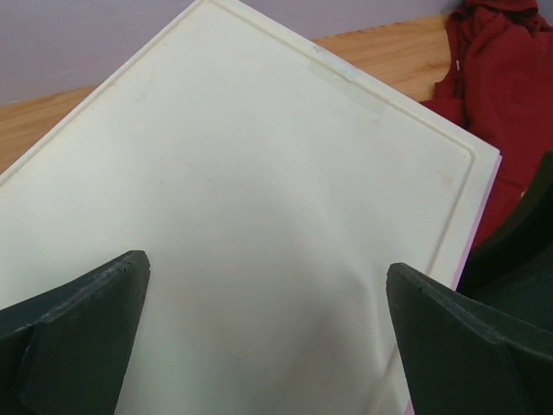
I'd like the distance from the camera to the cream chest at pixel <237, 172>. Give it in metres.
About 0.177 metres
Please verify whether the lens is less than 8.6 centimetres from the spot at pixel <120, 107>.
No
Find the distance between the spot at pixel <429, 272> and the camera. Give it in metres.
About 0.175 metres
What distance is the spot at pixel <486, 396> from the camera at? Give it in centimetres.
About 8.2 centimetres
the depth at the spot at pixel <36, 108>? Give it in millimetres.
About 434 millimetres
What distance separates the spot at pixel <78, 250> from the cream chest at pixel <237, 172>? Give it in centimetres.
About 6.9 centimetres
